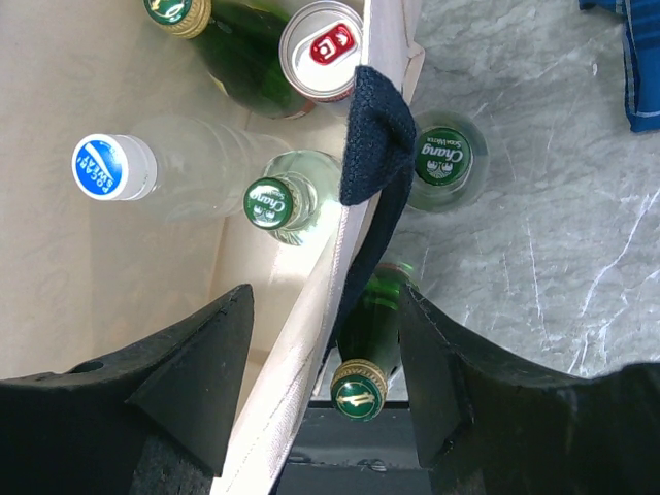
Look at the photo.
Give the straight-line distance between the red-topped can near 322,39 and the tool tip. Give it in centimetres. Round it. Close to 15 cm.
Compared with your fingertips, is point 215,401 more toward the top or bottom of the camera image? Point 215,401 is closer to the bottom edge than the fingertips.
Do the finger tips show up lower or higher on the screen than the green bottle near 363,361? The finger tips are higher in the 2D image.
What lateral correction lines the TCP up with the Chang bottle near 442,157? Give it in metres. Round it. Around 0.05 m to the right.
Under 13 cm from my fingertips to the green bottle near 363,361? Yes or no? Yes.
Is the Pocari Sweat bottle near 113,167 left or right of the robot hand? Left.
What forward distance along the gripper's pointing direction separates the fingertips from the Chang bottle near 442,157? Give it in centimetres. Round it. Approx. 7 cm.
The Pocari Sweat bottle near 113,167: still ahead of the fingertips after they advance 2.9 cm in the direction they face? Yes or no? Yes.
